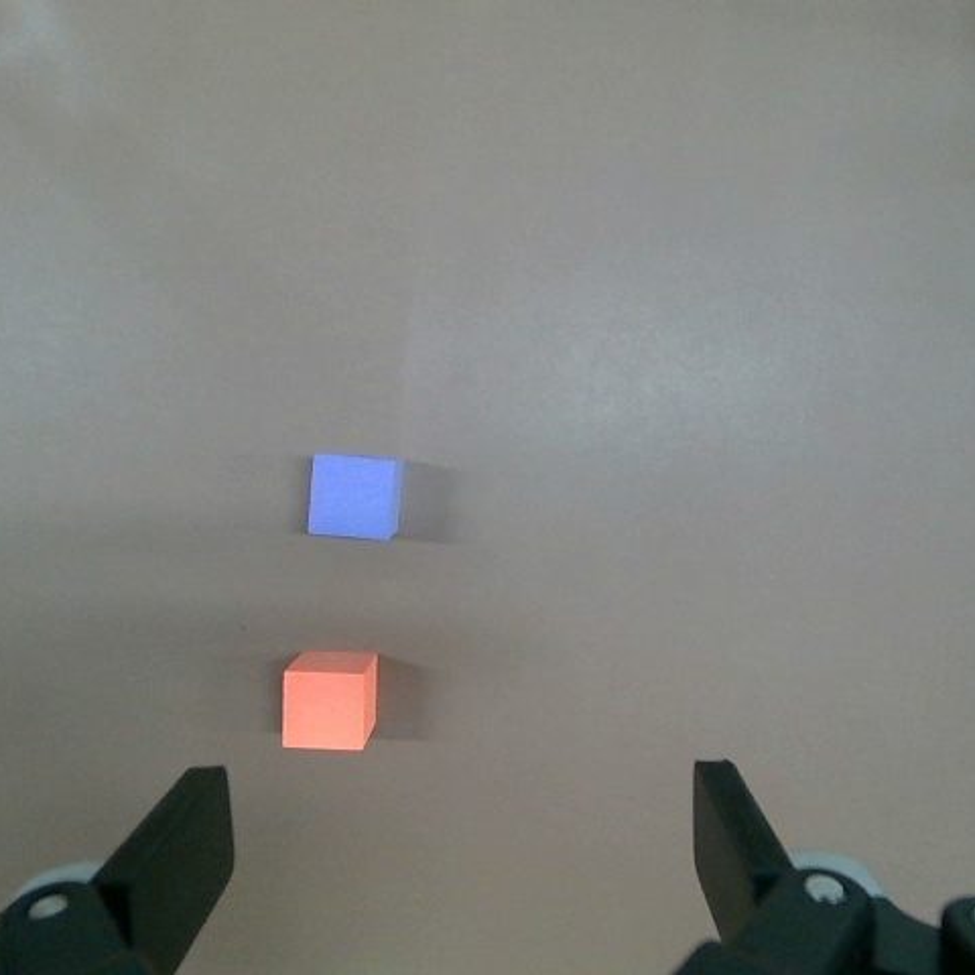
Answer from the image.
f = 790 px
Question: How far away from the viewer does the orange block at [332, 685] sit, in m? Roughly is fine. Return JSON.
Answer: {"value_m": 0.60}

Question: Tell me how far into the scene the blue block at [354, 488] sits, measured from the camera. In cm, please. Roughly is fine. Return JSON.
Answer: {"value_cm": 58}

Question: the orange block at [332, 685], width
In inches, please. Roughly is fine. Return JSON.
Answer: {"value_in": 3}

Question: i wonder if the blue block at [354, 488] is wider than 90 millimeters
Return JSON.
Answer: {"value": false}

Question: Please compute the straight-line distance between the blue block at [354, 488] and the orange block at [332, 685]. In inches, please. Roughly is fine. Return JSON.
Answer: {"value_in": 6}

